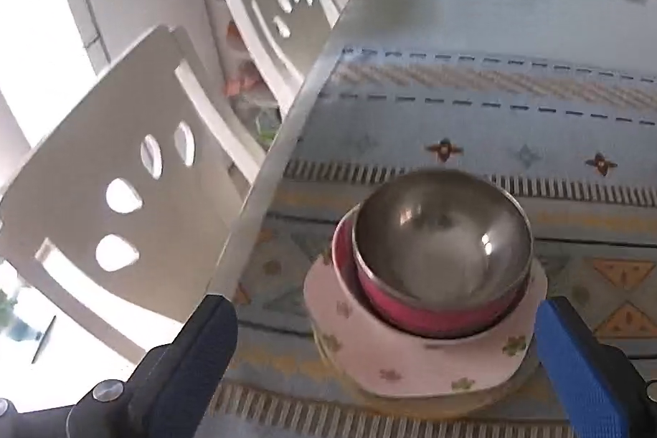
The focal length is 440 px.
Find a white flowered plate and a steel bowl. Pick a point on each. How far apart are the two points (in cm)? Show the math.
White flowered plate: at (388, 362), depth ≈ 31.6 cm
Steel bowl: at (444, 246), depth ≈ 31.3 cm
Difference across the image ≈ 9.9 cm
Depth difference = 31.6 − 31.3 = 0.3 cm
Straight-line distance = √(difference across the image² + depth difference²) = √(9.9² + 0.3²) = 9.9 cm
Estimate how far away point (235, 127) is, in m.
0.599
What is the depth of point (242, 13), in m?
0.630
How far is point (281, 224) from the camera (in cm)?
45.6
